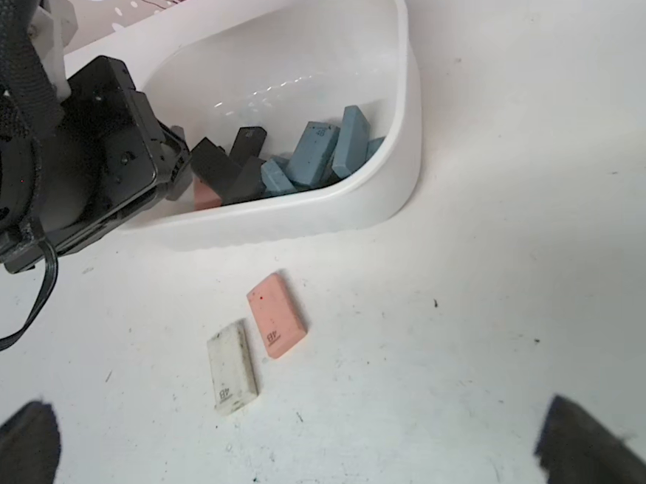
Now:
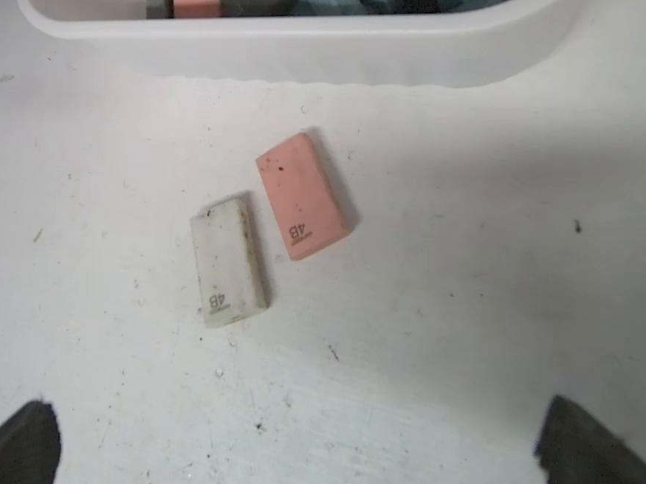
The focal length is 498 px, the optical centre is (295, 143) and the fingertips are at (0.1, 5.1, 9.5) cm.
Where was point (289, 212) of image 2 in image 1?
[267, 325]
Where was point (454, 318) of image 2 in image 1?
[370, 377]
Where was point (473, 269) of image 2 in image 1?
[380, 343]
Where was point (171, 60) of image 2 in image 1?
[193, 239]
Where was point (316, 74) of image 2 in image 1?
[277, 234]
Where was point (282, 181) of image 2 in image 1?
[262, 305]
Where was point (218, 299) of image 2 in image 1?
[225, 392]
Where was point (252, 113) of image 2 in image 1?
[244, 266]
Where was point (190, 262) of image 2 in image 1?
[208, 373]
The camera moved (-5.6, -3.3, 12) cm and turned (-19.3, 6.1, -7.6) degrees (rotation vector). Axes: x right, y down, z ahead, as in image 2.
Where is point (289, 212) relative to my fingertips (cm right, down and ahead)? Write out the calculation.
Match in image 1: (267, 325)
Lens distortion: small
Corrected for the turn = (267, 325) rotated by (19.3, -6.1, 7.6) degrees = (204, 143)
Disparity in x = 204 − 289 = -85 px
Pixels from centre = 204 − 295 = -91 px
Depth = (focal length × move right − pixels from centre × move ahead) / disparity = (498 × (-5.6) − (-91) × 12) / (-85) = (-2788.8 − (-1092)) / (-85) = -1696.8 / (-85) = 20.0 cm
Right of the camera ≈ -0.2 cm
Down from the camera ≈ 2.6 cm
From the fingertips = (right, down, depth) − fingertips = (-0.2, 2.6, 20.0) − (0.1, 5.1, 9.5) = (-0.3, -2.5, 10.5) cm
Between the fingers? no
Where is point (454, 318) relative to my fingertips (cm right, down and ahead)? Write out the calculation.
Match in image 1: (370, 377)
Lens distortion: small
Corrected for the turn = (370, 377) rotated by (19.3, -6.1, 7.6) degrees = (294, 197)
Disparity in x = 294 − 454 = -160 px
Pixels from centre = 294 − 295 = -1 px
Depth = (focal length × move right − pixels from centre × move ahead) / disparity = (498 × (-5.6) − (-1) × 12) / (-160) = (-2788.8 − (-12)) / (-160) = -2776.8 / (-160) = 17.4 cm
Right of the camera ≈ 5.6 cm
Down from the camera ≈ 5.7 cm
From the fingertips = (right, down, depth) − fingertips = (5.6, 5.7, 17.4) − (0.1, 5.1, 9.5) = (5.5, 0.6, 7.9) cm
Between the fingers? no
